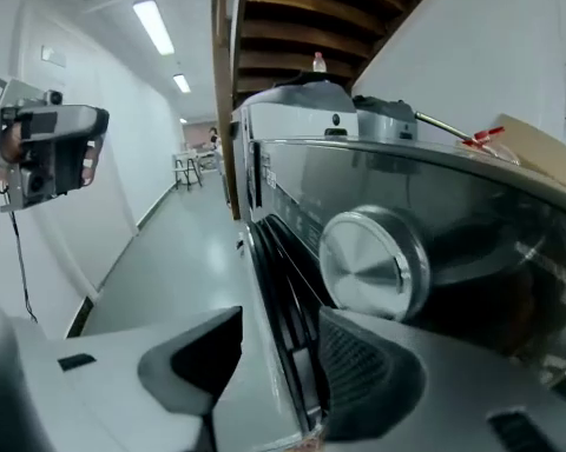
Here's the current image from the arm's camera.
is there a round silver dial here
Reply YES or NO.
YES

